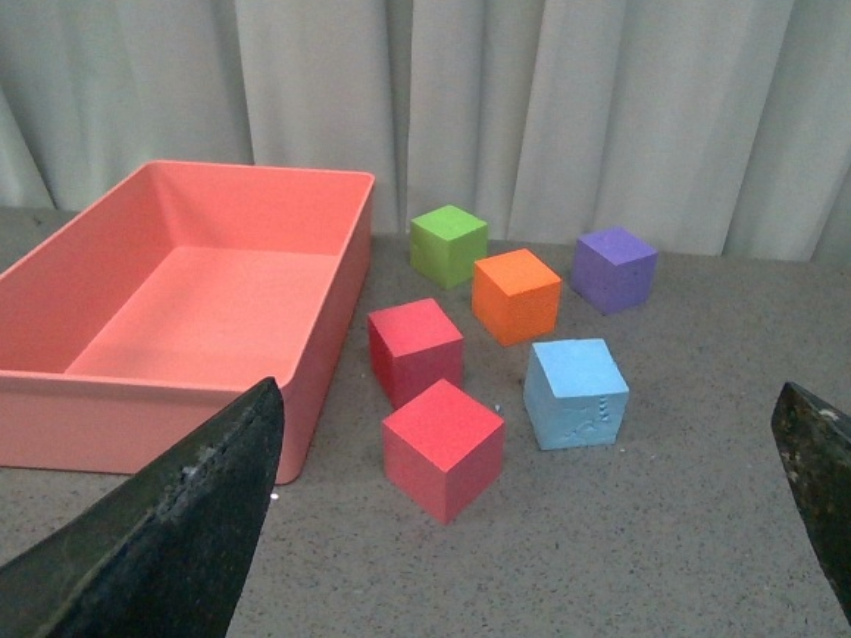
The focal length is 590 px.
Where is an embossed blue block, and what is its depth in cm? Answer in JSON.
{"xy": [576, 391], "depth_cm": 42.2}
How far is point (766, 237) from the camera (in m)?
0.715
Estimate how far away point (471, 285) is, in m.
0.638
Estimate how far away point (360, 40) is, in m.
0.598
